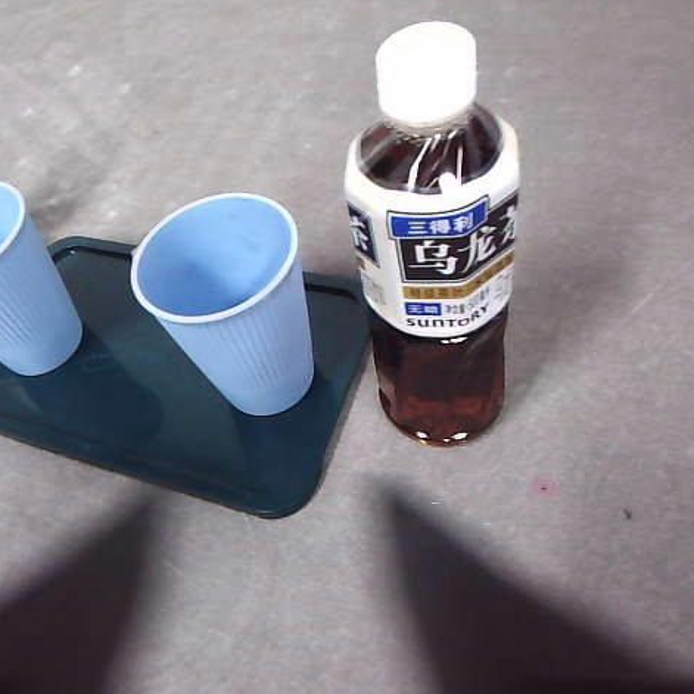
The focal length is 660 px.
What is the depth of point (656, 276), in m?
0.381
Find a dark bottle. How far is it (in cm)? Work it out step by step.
Location: (432, 267)
Edge pixels: (351, 232), (514, 232)
Size in pixels = 514 - 351 = 163 px
True size ≈ 5.9 cm
Distance from the camera = focal length × true size / size in pixels = 660 × 5.9 / 163 = 23.9 cm
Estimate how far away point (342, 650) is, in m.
0.304
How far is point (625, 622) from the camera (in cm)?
28.7
